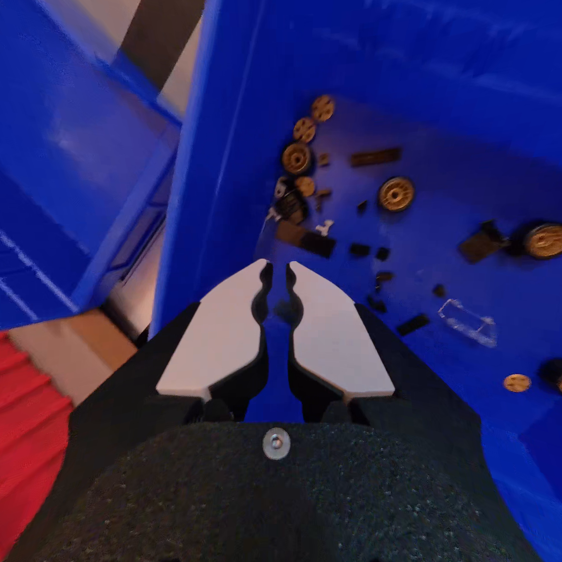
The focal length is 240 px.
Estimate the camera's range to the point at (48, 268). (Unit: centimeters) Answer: 22.6cm.
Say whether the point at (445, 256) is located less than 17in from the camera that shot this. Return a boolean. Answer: True
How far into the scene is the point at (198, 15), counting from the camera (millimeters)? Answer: 172mm.
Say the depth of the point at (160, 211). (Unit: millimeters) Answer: 200mm.
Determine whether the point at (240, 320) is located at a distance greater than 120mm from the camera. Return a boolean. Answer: False
